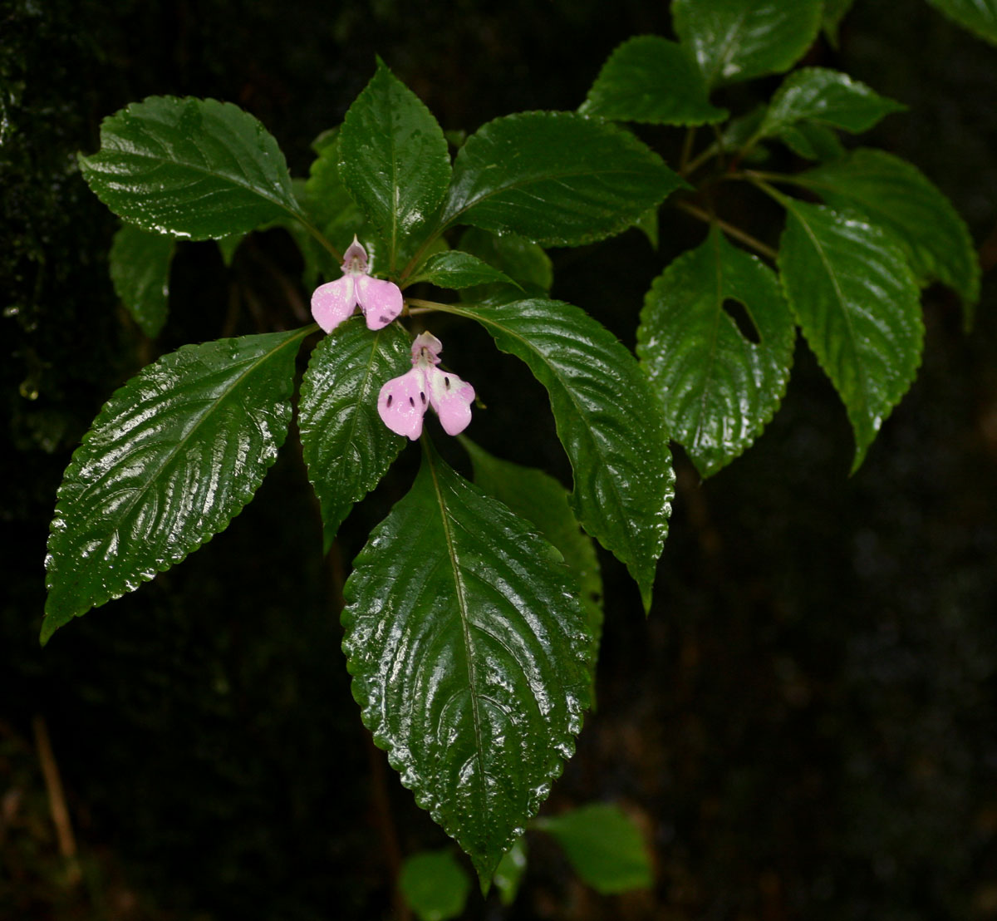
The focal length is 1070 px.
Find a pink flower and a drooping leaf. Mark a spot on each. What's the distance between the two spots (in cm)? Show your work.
Pink flower: at (425, 393), depth ≈ 24.3 cm
Drooping leaf: at (465, 657), depth ≈ 23.7 cm
Offset across the image ≈ 6.0 cm
Depth offset = 24.3 - 23.7 = 0.6 cm
Total distance = √(offset across the image² + depth offset²) = √(6.0² + 0.6²) = 6.0 cm
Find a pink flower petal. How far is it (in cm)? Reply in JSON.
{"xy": [404, 403], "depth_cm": 23.8}
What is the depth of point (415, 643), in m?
0.239
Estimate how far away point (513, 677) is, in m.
0.237
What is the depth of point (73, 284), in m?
0.320
